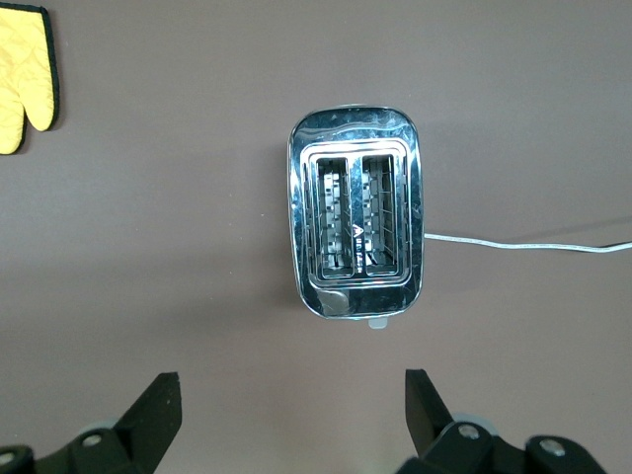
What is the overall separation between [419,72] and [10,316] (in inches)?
31.09

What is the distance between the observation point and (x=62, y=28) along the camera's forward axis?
0.587 m

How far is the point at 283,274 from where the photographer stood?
632mm

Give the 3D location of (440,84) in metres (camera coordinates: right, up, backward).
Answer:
(0.189, 0.238, -0.587)

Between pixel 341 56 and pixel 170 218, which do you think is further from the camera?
pixel 170 218

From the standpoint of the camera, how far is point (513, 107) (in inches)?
23.17

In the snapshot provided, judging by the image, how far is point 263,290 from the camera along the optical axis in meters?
0.636

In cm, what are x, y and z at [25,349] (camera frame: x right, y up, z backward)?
(-50.9, -19.2, -65.7)

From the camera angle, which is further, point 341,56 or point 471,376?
point 471,376

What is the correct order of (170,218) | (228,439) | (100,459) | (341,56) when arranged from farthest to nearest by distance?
(228,439) > (170,218) > (341,56) > (100,459)

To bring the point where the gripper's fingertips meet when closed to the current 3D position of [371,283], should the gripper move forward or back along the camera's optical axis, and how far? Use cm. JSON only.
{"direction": "forward", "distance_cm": 28.4}

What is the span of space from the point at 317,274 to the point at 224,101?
0.331 metres

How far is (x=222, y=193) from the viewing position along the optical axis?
61.7 cm

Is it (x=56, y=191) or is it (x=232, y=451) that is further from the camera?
(x=232, y=451)

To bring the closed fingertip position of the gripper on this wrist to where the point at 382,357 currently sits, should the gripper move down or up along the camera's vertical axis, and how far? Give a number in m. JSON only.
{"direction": "down", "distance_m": 0.143}

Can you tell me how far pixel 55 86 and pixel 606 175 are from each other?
34.42 inches

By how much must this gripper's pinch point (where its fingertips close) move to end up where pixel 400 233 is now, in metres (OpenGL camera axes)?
(0.107, 0.066, -0.284)

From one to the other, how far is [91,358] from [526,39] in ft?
2.885

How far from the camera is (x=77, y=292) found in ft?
2.108

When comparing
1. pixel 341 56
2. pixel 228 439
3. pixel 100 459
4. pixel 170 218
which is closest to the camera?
pixel 100 459

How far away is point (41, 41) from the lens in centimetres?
56.8

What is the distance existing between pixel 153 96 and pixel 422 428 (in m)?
0.626

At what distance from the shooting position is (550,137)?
1.945ft

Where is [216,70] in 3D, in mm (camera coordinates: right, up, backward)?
(-158, 262, -592)

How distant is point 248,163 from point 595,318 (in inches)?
24.67

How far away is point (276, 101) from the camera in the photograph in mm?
596

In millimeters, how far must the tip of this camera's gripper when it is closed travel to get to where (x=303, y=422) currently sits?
566
